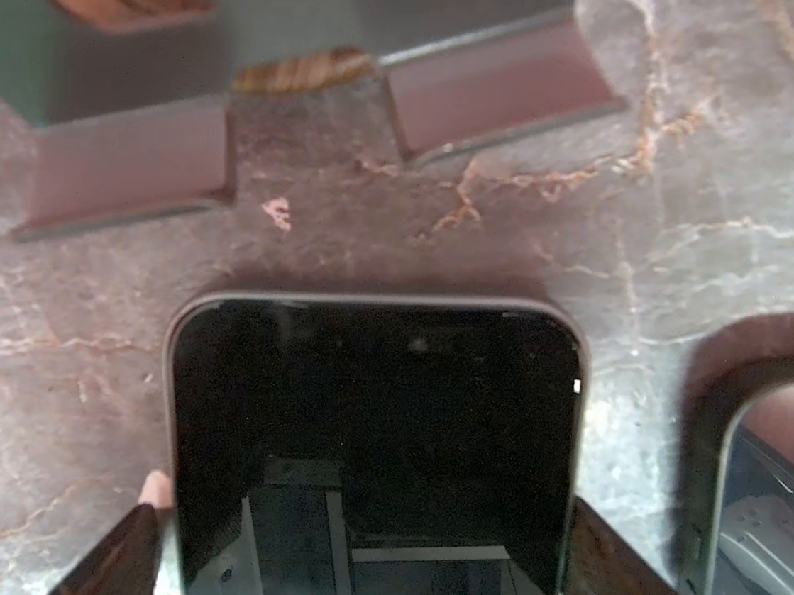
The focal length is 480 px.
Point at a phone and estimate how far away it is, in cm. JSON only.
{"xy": [378, 421], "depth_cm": 8.8}
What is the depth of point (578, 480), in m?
0.10
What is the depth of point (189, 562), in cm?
9.2
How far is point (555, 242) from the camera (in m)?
0.09
